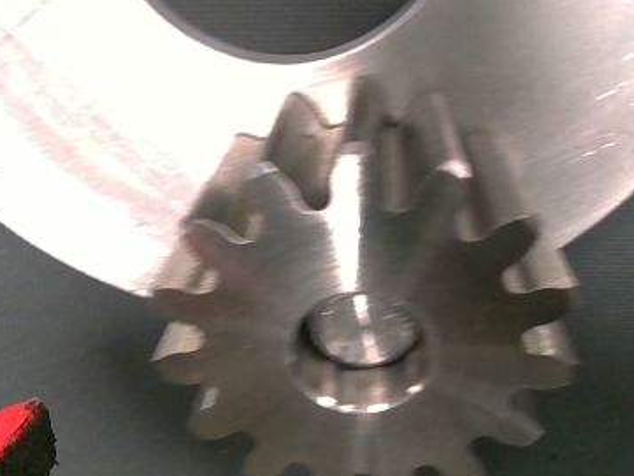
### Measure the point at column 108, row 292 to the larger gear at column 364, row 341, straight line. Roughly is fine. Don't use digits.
Fifty-six millimetres

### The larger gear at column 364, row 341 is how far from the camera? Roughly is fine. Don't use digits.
Eighty-five millimetres

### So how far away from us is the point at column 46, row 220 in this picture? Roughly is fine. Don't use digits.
One hundred eight millimetres

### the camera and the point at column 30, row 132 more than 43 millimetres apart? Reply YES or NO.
YES

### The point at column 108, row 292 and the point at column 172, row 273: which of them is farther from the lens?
The point at column 108, row 292

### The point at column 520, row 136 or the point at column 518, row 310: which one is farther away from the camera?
The point at column 520, row 136

